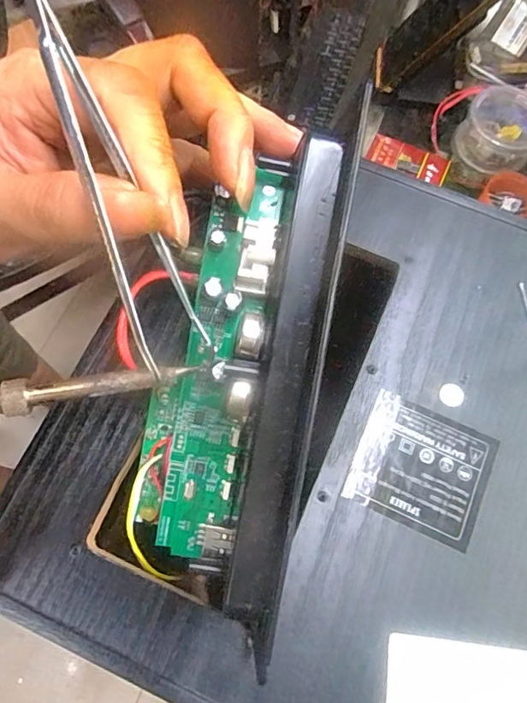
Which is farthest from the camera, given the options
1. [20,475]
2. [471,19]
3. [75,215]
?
[471,19]

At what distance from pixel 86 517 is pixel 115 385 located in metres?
0.060

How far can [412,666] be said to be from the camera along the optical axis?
189mm

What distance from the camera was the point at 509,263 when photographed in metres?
0.243

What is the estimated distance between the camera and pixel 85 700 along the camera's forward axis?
3.785 ft

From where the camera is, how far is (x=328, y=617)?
0.193 m

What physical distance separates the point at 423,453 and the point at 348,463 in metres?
0.032

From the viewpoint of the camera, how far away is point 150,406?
0.703ft

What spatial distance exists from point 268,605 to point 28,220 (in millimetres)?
148

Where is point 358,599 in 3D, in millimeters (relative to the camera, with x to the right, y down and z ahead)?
(37, 96, 196)

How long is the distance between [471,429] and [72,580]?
0.570 feet

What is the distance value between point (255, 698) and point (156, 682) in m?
0.036

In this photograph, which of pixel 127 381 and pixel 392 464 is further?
pixel 392 464

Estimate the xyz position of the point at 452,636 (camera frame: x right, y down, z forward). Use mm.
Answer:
(72, 108, 192)

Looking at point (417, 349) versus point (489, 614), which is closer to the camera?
point (489, 614)

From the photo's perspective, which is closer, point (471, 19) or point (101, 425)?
point (101, 425)

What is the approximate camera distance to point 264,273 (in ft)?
0.605

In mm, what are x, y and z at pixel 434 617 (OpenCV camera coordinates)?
(65, 102, 194)

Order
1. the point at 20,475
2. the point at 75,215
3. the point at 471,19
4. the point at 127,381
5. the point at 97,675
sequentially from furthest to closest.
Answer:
1. the point at 97,675
2. the point at 471,19
3. the point at 20,475
4. the point at 127,381
5. the point at 75,215

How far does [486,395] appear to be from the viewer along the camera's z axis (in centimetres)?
22.3

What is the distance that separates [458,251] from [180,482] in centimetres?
16.7

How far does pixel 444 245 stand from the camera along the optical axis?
0.805ft

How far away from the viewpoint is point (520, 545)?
8.00 inches
